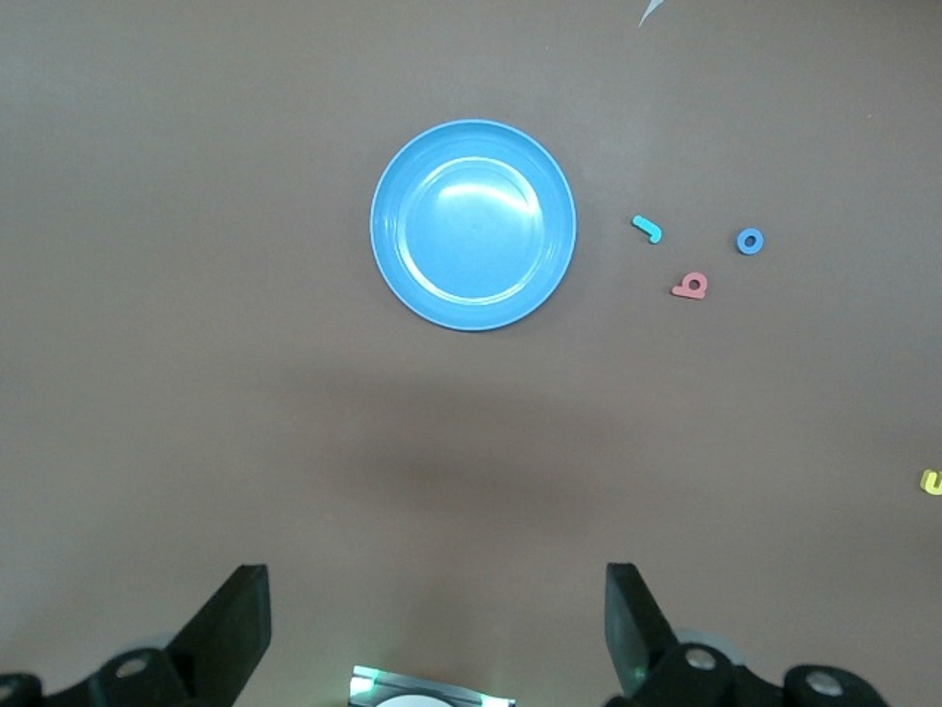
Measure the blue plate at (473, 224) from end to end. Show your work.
Actual size ≈ 19.8 cm
Opposite edges: (473, 120), (473, 329)
Apparent size = 329 − 120 = 209 px
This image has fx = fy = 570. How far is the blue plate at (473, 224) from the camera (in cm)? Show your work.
Distance from the camera = focal length × actual size / apparent size = 570 × 19.8 / 209 = 54.0 cm
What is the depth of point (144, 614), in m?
0.66
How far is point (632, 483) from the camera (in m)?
0.61
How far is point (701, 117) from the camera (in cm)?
54.1
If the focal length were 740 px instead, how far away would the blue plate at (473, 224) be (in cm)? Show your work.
Distance from the camera = focal length × actual size / apparent size = 740 × 19.8 / 209 = 70.1 cm
